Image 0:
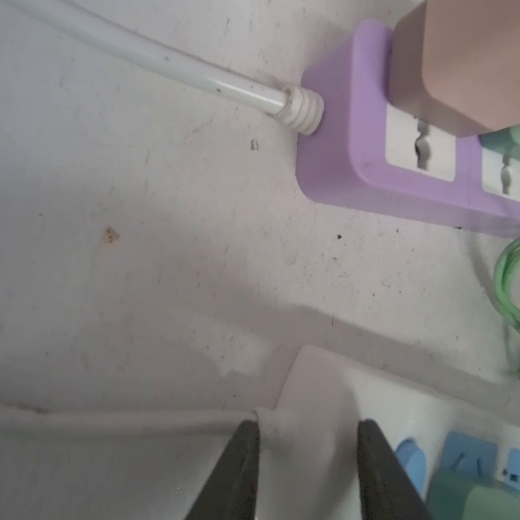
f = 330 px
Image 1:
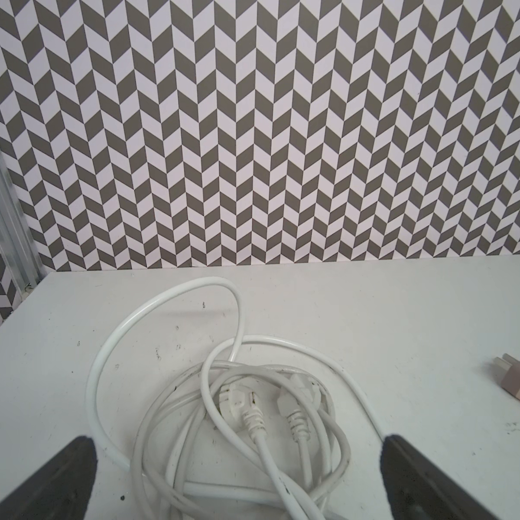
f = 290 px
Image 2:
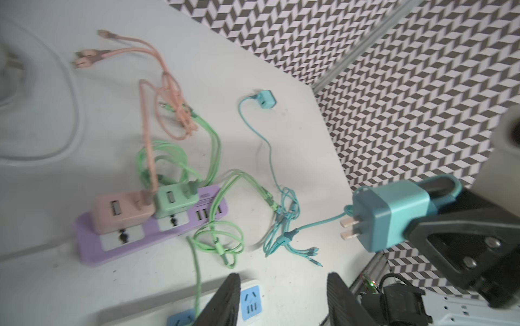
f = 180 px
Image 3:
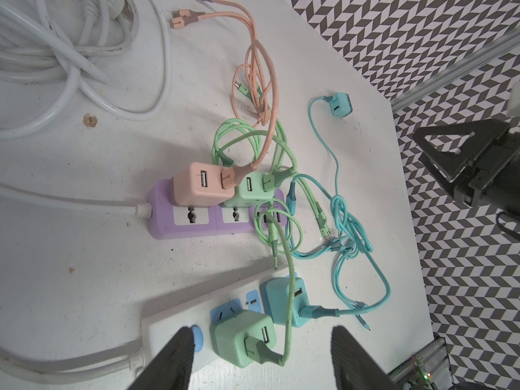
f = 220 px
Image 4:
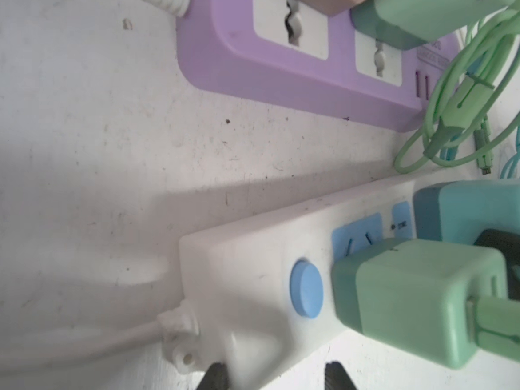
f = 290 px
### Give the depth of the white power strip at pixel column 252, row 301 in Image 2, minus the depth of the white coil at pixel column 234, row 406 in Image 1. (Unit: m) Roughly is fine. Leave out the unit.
0.04

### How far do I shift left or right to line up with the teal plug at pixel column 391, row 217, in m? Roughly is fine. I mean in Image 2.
right by 0.07

